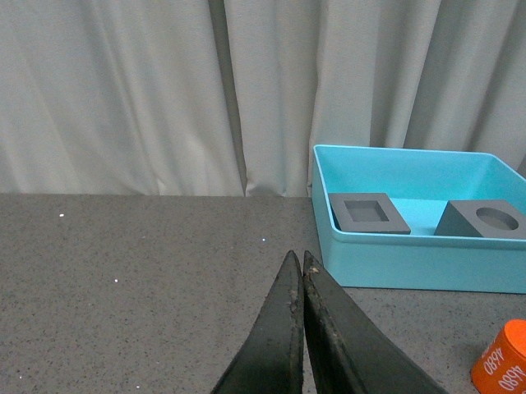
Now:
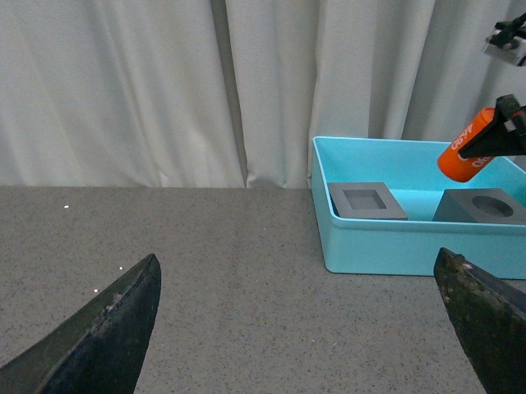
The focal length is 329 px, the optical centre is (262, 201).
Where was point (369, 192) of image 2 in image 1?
[371, 203]
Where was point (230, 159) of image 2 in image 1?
[229, 167]
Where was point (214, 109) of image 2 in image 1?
[213, 117]
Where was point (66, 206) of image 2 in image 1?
[61, 214]
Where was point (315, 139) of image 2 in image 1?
[315, 147]
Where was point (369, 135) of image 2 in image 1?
[370, 144]
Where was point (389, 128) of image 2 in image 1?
[391, 136]
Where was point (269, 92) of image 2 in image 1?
[269, 100]
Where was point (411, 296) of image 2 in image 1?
[414, 312]
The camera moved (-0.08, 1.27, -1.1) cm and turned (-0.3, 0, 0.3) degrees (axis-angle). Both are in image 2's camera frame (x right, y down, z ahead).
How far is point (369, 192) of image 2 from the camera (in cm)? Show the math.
Same point in image 1: (371, 203)
Lens distortion: small
With the camera's turn undone = (371, 203) rotated by (0.3, 0, -0.3) degrees = (371, 201)
Disparity in y = 201 − 192 = 9 px, too small to triangulate
Estimated depth ≈ 48.0 cm
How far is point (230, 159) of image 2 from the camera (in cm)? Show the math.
Same point in image 1: (229, 167)
Lens distortion: small
With the camera's turn undone = (229, 167) rotated by (0.3, 0, -0.3) degrees = (229, 165)
Disparity in y = 165 − 159 = 6 px, too small to triangulate
Estimated depth ≈ 59.3 cm
